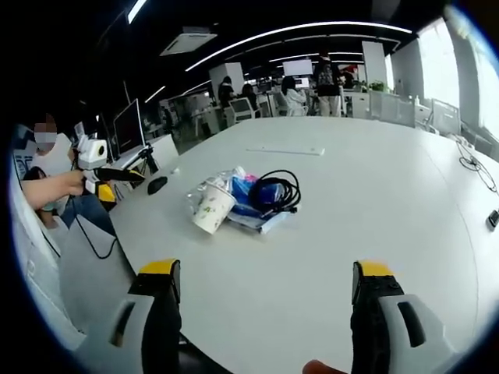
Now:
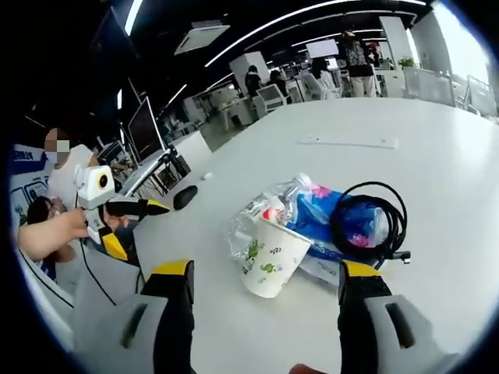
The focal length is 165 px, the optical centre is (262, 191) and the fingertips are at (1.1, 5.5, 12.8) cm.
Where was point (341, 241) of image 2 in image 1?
[254, 202]
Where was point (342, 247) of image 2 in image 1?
[254, 205]
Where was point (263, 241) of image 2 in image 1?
[206, 194]
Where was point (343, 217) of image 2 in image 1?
[258, 189]
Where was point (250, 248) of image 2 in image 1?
[199, 201]
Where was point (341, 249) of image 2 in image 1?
[254, 208]
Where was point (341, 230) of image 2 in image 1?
[256, 196]
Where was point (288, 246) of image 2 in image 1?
[219, 197]
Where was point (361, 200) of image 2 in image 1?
[271, 180]
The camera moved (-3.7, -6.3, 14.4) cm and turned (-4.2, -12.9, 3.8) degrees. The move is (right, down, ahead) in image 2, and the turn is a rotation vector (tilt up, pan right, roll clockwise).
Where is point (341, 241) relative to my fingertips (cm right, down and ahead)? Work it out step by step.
In image 1: (254, 202)
Lens distortion: too large to triangulate
Depth by eye ≈ 17.4 cm
Right of the camera ≈ 9.4 cm
Down from the camera ≈ 6.1 cm
Offset = (right, down, depth) - fingertips = (9.4, 6.1, 17.4) - (1.1, 5.5, 12.8) = (8.3, 0.6, 4.6) cm
Would the fingertips close on that exact spot? no
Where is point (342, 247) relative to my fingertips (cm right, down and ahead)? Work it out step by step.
In image 1: (254, 205)
Lens distortion: too large to triangulate
Depth by eye ≈ 16.9 cm
Right of the camera ≈ 9.4 cm
Down from the camera ≈ 6.6 cm
Offset = (right, down, depth) - fingertips = (9.4, 6.6, 16.9) - (1.1, 5.5, 12.8) = (8.3, 1.1, 4.1) cm
Would the fingertips close on that exact spot? no
